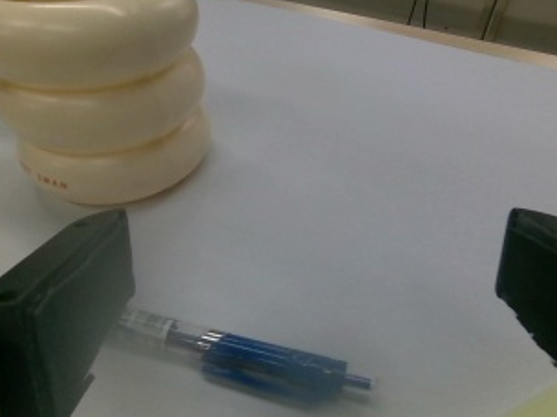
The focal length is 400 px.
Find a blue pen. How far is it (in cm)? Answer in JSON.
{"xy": [284, 372], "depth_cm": 13.5}
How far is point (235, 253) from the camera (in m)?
0.185
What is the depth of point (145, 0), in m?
0.161
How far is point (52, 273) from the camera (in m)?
0.064
